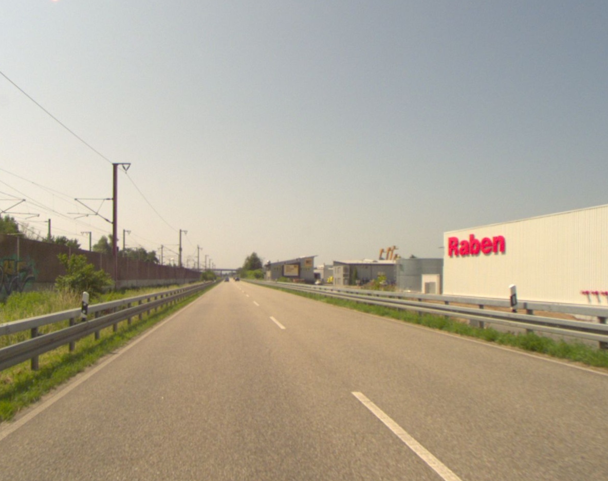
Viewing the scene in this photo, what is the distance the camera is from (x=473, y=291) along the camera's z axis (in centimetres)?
5427

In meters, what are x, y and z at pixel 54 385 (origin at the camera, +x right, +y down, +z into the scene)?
(-3.85, 2.19, 6.45)

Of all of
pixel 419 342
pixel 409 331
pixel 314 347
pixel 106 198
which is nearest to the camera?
pixel 314 347

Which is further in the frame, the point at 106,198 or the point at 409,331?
the point at 106,198

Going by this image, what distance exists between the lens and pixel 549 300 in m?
43.6

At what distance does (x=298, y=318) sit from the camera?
61.5 feet

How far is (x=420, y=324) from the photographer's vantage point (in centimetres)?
1476

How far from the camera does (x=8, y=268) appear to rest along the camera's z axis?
63.9ft

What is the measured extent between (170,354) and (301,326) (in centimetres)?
612

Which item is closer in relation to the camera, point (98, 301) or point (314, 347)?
point (314, 347)

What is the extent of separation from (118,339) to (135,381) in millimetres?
4844

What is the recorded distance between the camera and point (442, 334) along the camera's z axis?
1336 centimetres

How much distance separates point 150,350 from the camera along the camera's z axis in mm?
10209

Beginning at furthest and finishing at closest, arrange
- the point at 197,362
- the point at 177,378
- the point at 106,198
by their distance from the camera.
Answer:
1. the point at 106,198
2. the point at 197,362
3. the point at 177,378

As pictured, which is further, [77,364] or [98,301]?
[98,301]

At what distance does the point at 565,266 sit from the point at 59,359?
137ft

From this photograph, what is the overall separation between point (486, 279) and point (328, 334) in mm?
42657

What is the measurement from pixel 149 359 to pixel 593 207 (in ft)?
129

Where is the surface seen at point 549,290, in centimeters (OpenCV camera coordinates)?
(2008, 444, 4368)

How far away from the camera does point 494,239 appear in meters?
51.2

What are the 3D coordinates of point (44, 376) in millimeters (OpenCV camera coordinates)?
(-4480, 2322, 7226)

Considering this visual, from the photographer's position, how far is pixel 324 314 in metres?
20.8

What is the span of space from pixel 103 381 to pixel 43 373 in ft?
4.85
